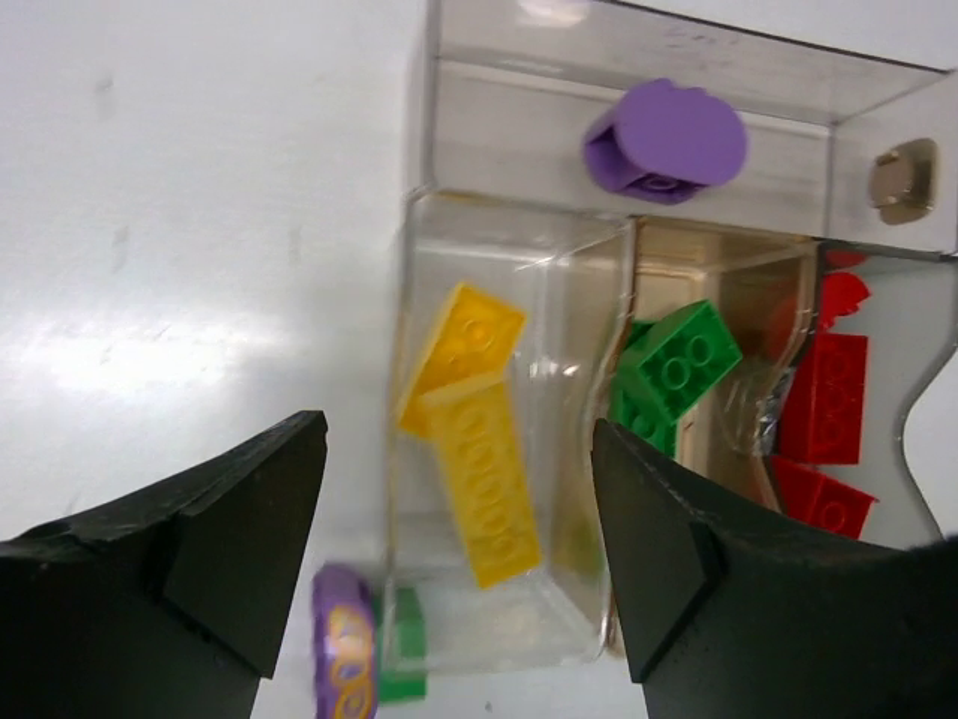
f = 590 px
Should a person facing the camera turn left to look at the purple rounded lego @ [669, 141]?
yes
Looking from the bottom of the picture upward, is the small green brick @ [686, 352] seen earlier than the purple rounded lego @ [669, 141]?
yes
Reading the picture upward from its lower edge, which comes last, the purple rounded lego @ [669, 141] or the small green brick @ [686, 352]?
the purple rounded lego
